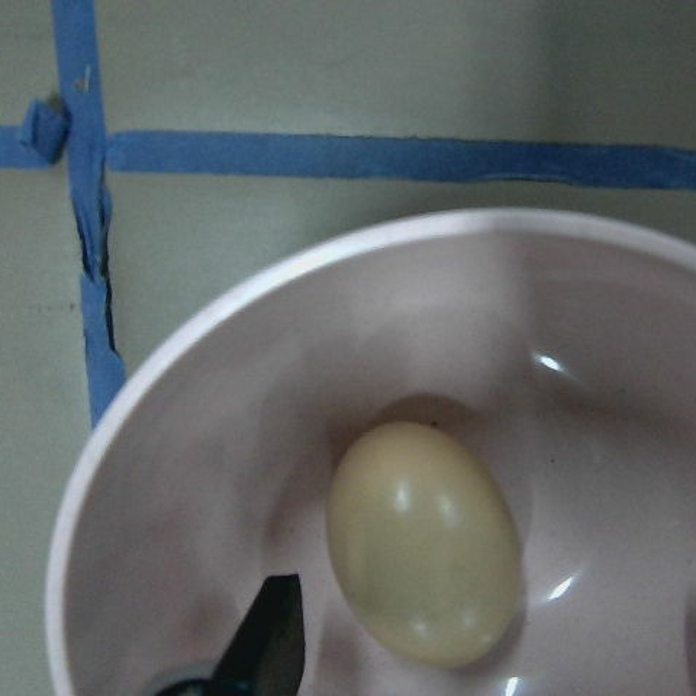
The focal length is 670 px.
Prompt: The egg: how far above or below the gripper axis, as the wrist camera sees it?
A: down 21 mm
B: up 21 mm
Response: B

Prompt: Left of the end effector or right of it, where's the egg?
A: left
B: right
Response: A

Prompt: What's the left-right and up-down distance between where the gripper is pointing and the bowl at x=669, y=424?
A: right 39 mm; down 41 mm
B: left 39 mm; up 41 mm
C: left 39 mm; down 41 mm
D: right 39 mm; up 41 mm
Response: D

